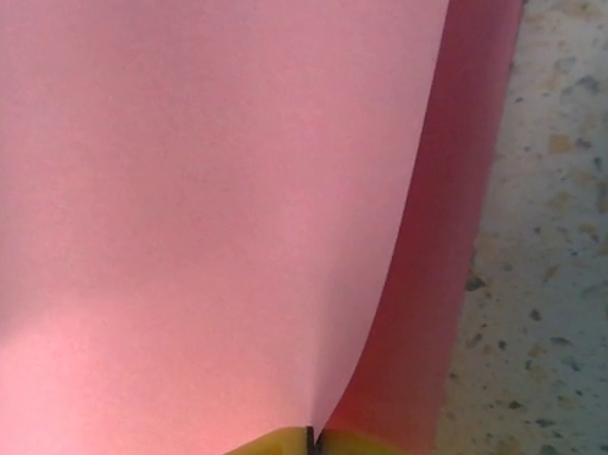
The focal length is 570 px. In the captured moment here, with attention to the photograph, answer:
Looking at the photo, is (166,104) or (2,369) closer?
(166,104)

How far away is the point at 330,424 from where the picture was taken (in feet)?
0.32

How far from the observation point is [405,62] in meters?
0.08

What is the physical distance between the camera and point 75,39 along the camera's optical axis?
11.5cm

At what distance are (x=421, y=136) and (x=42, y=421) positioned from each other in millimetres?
124

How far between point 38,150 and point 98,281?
33mm

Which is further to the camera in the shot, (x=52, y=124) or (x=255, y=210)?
(x=52, y=124)

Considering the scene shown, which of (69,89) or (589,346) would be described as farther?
(69,89)

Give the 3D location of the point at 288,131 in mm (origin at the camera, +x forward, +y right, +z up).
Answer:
(93, -2, 16)

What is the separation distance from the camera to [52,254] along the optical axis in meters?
0.13

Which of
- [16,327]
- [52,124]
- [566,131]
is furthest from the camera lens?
[16,327]

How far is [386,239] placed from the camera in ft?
0.29

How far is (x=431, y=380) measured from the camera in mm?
89

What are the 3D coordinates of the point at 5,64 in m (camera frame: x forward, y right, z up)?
(0.128, -0.067, 0.037)

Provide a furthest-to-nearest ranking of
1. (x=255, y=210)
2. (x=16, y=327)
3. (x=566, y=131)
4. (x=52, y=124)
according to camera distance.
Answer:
(x=16, y=327) > (x=52, y=124) > (x=255, y=210) > (x=566, y=131)

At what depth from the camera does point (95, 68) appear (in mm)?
114

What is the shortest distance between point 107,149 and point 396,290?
66 millimetres

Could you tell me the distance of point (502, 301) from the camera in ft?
0.27

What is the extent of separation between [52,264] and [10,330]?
0.095ft

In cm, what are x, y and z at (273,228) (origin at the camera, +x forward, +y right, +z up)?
(9.8, -0.5, 0.0)

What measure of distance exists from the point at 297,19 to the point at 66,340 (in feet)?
0.30

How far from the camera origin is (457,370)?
0.287 ft

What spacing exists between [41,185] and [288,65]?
0.231 ft
